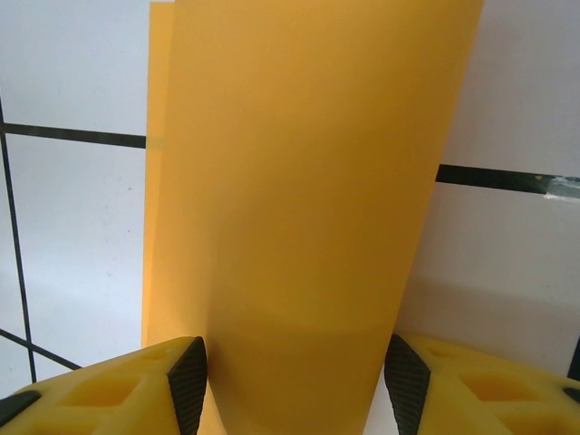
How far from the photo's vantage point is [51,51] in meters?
0.122

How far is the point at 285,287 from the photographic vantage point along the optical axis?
0.274ft

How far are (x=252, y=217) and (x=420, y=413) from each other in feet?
0.181

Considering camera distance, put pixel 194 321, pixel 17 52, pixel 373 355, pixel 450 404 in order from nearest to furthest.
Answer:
pixel 450 404
pixel 373 355
pixel 194 321
pixel 17 52

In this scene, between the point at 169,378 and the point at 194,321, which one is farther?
the point at 194,321

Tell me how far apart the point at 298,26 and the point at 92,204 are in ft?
0.326

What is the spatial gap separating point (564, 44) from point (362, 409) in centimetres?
9.2

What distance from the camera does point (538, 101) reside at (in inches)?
2.74

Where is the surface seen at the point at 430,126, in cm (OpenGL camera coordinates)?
(2.7, 1.8, -6.8)

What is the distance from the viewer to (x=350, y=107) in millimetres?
70

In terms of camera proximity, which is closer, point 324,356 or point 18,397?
point 18,397

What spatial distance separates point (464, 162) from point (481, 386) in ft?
0.151

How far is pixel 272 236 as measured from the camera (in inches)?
3.28

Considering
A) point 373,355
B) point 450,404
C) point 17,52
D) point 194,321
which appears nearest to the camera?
point 450,404

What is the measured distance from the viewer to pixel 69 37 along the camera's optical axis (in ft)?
0.386

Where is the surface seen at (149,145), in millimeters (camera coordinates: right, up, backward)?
(-44, 24, -112)

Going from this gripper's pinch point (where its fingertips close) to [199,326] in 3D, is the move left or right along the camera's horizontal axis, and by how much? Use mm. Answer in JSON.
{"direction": "left", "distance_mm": 28}

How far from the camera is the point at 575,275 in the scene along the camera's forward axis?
0.073 m

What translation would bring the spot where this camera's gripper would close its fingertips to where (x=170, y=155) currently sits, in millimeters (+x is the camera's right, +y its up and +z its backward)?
(-34, 52, -4)

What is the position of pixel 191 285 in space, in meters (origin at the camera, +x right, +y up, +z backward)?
(-0.028, -0.018, -0.102)

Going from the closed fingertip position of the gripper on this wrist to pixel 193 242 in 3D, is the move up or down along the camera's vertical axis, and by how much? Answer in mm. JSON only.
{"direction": "up", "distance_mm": 29}

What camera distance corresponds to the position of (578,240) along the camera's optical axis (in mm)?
71

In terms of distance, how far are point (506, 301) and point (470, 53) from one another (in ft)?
0.176

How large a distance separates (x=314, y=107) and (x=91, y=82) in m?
0.087

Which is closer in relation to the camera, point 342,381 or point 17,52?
point 342,381

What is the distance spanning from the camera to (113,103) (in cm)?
11.5

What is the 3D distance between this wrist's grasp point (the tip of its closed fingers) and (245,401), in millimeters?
21
